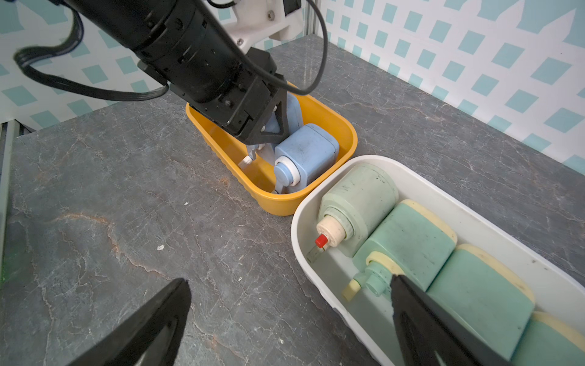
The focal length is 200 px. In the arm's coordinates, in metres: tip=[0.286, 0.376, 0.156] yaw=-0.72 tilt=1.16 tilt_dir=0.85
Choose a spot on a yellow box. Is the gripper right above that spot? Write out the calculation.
Yellow box: at (260, 172)
Going straight down, the gripper lands at: (288, 330)
Gap right in the image ≈ -0.043 m
Gap up in the image ≈ 0.183 m
Image right, in the arm's axes = (cos(yaw), sin(yaw)) = (cos(-0.72), sin(-0.72)) = (0.752, -0.659)
Image up, in the arm's axes = (-sin(yaw), cos(yaw)) = (0.659, 0.752)
Move = gap right × image right + gap up × image up = -0.043 × (0.752, -0.659) + 0.183 × (0.659, 0.752) = (0.088, 0.166) m
New position = tip + move = (0.286, 0.376) + (0.088, 0.166) = (0.374, 0.542) m
Distance to move = √(0.088² + 0.166²) = 0.188 m
Lined up (within 0.02 m)? 0.188 ≥ 0.02, so no
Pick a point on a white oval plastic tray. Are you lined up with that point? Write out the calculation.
White oval plastic tray: at (366, 314)
Going straight down, the gripper lands at: (288, 330)
Gap right in the image ≈ 0.080 m
Gap up in the image ≈ 0.012 m
Image right, in the arm's axes = (cos(yaw), sin(yaw)) = (cos(-0.72), sin(-0.72)) = (0.752, -0.659)
Image up, in the arm's axes = (-sin(yaw), cos(yaw)) = (0.659, 0.752)
Move = gap right × image right + gap up × image up = 0.080 × (0.752, -0.659) + 0.012 × (0.659, 0.752) = (0.068, -0.044) m
New position = tip + move = (0.286, 0.376) + (0.068, -0.044) = (0.354, 0.332) m
Distance to move = √(0.068² + (-0.044)²) = 0.081 m
Lined up (within 0.02 m)? 0.081 ≥ 0.02, so no
